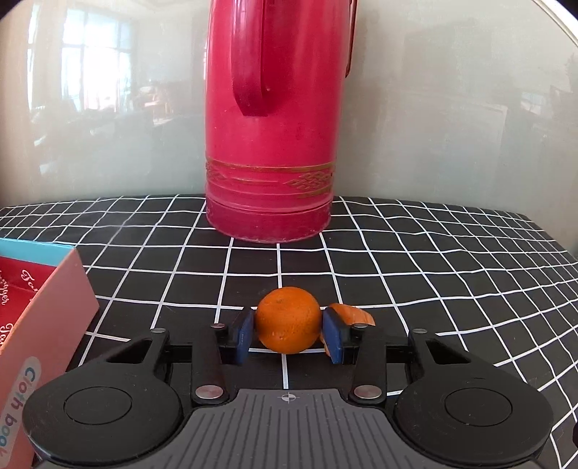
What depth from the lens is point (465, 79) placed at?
301 mm

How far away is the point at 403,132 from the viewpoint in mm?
352

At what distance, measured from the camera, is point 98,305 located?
17.0cm

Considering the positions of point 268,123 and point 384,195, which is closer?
point 268,123

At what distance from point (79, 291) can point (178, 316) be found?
76mm

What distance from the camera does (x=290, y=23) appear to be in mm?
156

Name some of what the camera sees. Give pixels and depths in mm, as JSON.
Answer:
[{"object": "checked tablecloth", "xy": [434, 274], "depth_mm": 236}, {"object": "small mandarin orange", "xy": [288, 319], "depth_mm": 131}, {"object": "red thermos", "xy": [269, 119], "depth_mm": 205}]

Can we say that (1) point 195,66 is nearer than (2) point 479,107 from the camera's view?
Yes

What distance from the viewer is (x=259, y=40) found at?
14.4 centimetres

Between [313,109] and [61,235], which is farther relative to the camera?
[61,235]

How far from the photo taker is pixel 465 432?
0.039 m

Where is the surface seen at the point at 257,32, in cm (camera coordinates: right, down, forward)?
(-2.1, -14.8, 14.0)

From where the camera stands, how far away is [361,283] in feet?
0.729

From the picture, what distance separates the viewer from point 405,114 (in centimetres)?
33.7

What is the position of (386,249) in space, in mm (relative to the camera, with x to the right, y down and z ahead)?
(102, 0, 269)

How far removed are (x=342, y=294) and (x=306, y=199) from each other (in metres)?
0.099

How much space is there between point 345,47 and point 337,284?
0.224m

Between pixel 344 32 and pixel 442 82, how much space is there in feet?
0.750
